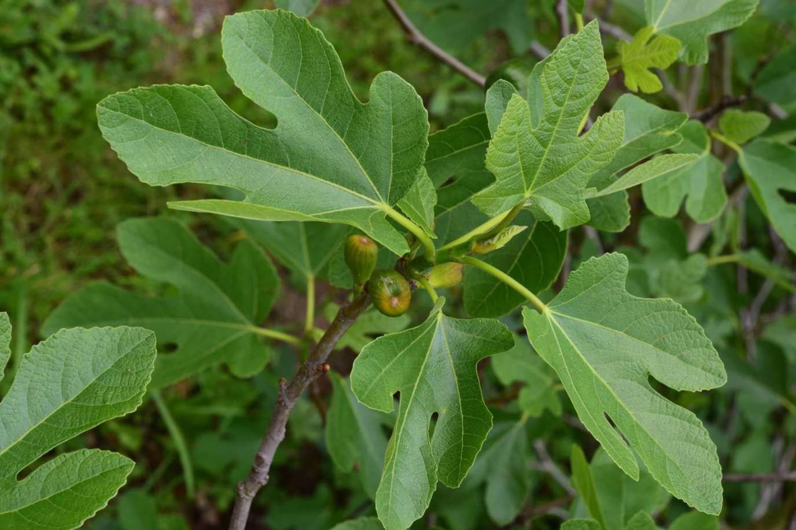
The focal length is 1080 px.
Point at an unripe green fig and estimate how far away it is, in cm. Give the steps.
Location: (361, 257)
Edges: (360, 234), (361, 288)
Span in the image = sqrt((361 - 360)^2 + (288 - 234)^2) = 54 px
True span: about 2.6 cm
Distance from the camera = focal length * true span / span in the image = 1080 * 2.6 / 54 = 52.0 cm
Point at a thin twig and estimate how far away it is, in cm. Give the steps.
Location: (287, 406)
Edges: (229, 527), (363, 291)
Span in the image = sqrt((363 - 229)^2 + (527 - 291)^2) = 271 px
True span: about 13.3 cm
Distance from the camera = focal length * true span / span in the image = 1080 * 13.3 / 271 = 53.0 cm
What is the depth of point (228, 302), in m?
0.76
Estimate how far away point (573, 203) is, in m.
0.50
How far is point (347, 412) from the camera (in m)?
0.78
